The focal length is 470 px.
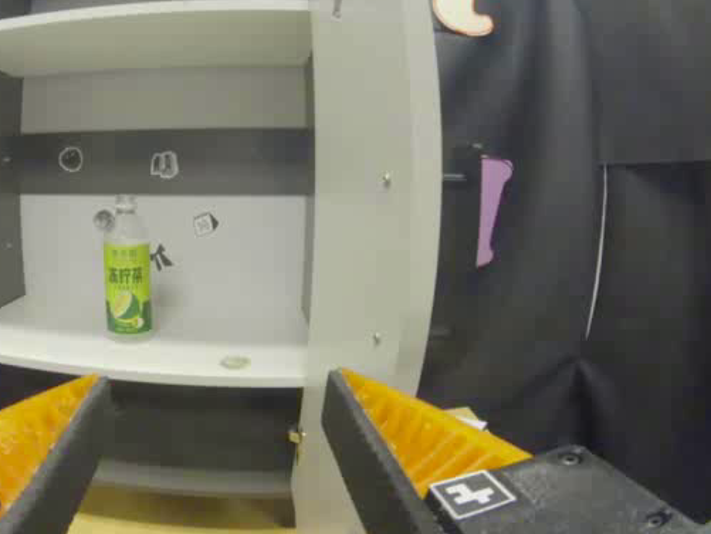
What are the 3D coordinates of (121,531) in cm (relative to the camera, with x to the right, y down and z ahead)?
(-28.6, 46.0, 49.7)

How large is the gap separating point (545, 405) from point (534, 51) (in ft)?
3.490

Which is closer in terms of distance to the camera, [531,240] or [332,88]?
[332,88]

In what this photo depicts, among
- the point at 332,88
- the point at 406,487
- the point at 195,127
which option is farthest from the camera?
the point at 195,127

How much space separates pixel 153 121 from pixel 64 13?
0.272m

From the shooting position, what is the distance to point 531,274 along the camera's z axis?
1114 millimetres

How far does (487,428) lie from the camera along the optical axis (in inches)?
47.77

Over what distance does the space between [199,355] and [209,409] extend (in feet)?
0.892

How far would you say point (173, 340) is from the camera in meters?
0.564

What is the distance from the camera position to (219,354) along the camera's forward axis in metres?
0.543

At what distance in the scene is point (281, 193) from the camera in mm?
674

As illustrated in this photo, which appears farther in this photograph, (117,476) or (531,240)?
(531,240)

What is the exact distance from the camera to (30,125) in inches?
22.12

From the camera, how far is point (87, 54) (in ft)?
1.554

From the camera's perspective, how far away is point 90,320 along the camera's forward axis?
0.582m

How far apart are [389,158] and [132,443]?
0.645 metres

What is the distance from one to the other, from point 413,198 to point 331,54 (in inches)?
8.59

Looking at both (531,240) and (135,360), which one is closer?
(135,360)

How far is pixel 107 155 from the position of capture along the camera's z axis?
23.77 inches

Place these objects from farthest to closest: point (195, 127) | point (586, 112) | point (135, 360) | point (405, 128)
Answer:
point (586, 112) → point (195, 127) → point (135, 360) → point (405, 128)

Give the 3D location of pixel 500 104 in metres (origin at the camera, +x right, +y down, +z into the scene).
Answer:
(0.376, -0.414, 1.002)

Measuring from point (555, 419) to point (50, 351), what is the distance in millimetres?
1316

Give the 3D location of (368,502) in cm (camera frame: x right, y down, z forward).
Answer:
(0.9, 7.1, 10.8)
